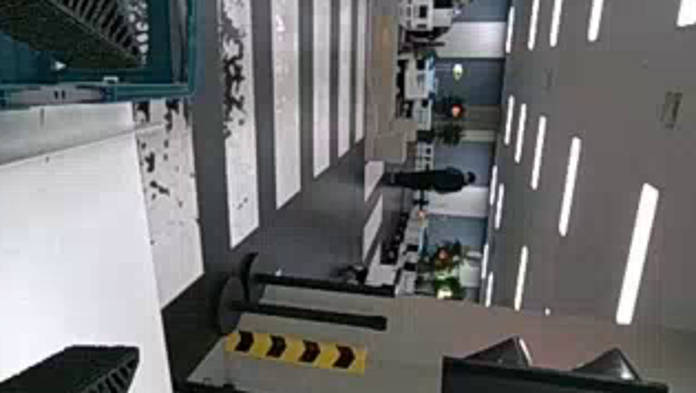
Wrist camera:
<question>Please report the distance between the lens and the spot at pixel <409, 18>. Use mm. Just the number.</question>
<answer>8783</answer>
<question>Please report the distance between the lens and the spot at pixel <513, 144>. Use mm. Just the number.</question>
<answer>11250</answer>
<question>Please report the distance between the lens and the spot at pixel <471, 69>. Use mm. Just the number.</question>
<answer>13928</answer>
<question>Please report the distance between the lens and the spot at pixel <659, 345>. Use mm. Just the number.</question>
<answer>2719</answer>
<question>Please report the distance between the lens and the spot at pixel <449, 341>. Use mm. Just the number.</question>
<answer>2727</answer>
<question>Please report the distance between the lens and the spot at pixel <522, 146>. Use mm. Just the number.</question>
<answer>9999</answer>
